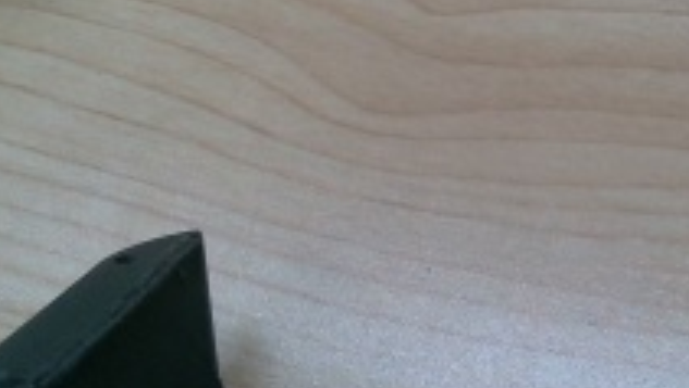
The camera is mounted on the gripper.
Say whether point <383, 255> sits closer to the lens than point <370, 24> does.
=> yes
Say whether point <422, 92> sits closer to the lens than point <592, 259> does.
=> no
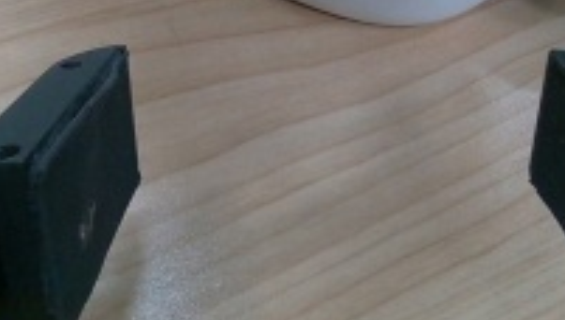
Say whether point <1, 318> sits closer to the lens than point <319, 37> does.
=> yes
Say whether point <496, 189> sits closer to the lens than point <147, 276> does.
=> no
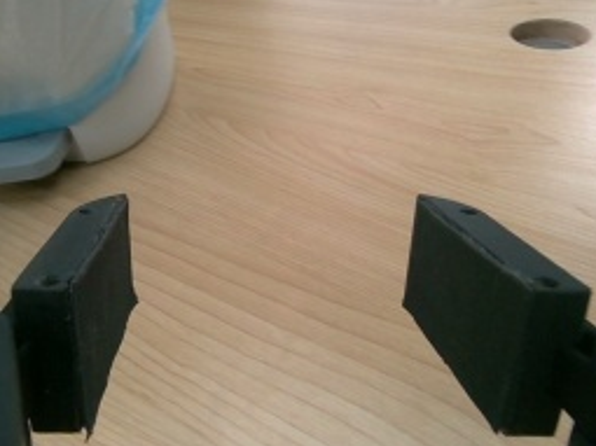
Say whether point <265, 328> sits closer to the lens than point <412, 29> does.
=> yes
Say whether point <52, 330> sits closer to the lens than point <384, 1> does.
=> yes
